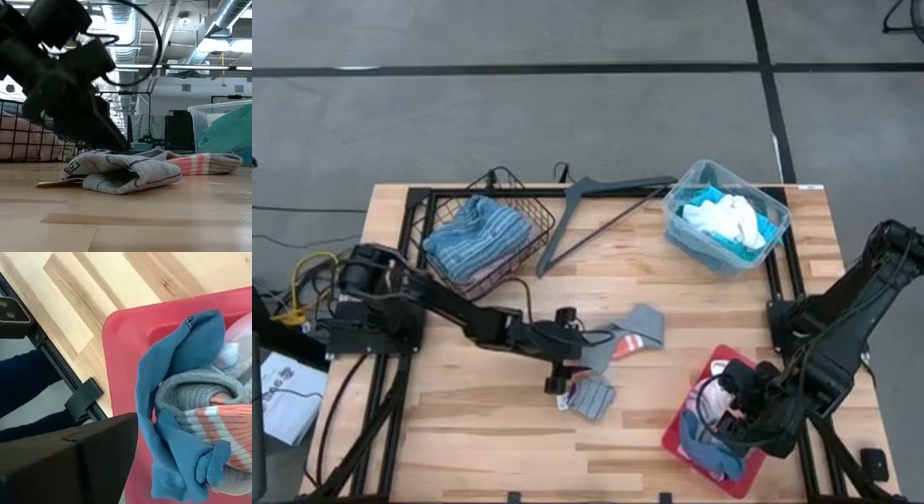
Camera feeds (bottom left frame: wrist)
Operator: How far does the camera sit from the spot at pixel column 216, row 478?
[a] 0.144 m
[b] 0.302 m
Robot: a
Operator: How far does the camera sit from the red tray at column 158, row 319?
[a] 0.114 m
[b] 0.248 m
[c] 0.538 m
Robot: b
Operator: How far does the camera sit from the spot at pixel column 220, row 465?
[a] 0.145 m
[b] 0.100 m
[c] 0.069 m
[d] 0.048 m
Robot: a
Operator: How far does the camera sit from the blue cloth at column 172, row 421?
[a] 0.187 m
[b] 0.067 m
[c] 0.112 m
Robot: a
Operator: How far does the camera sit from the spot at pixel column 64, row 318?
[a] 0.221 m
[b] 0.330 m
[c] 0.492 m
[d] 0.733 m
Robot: b
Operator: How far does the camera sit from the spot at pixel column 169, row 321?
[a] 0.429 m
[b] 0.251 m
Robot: b
